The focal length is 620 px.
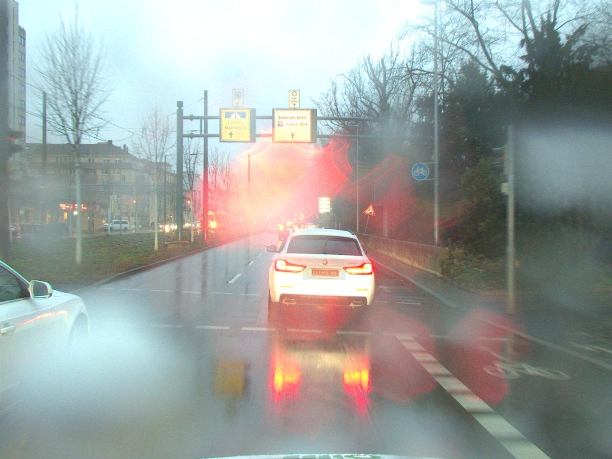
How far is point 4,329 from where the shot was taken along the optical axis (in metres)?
4.20

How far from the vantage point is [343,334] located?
9.61m

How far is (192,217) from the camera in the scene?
1490 inches

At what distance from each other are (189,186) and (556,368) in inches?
1054

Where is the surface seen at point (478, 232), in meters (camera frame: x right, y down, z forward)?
(5.11, 0.09, 18.37)

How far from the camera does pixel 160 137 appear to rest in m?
31.9

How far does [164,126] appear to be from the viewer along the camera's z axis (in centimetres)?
3191

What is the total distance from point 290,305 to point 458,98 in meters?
15.7

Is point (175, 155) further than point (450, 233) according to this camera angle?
Yes

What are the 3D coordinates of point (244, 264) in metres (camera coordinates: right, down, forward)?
(-0.96, 0.52, 9.64)

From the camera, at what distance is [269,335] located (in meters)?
9.48

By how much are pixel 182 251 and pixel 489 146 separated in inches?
616

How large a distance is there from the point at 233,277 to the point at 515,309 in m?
5.61

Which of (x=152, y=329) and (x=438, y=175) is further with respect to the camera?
(x=438, y=175)

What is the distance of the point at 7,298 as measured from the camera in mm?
4303

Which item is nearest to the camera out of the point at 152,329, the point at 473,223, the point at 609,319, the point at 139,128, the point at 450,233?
the point at 152,329

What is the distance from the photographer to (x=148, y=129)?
90.9 ft

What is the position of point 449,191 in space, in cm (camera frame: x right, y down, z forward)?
(548, -141, 2367)

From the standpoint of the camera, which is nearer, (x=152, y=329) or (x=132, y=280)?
(x=152, y=329)

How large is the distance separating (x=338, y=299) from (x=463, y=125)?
14.0 metres

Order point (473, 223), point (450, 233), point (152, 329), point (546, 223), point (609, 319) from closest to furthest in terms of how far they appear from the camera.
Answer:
point (152, 329), point (609, 319), point (546, 223), point (473, 223), point (450, 233)

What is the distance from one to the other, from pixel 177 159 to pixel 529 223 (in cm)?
2026

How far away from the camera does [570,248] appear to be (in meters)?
17.2
